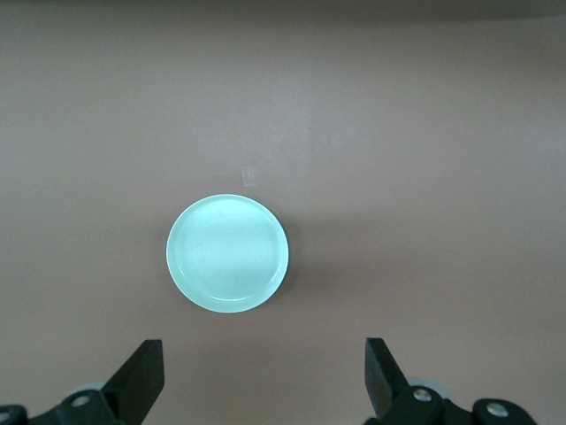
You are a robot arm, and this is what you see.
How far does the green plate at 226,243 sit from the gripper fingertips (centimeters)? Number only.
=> 37.9
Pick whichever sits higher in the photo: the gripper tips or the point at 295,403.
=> the gripper tips
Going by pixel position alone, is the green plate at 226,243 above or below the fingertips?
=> above
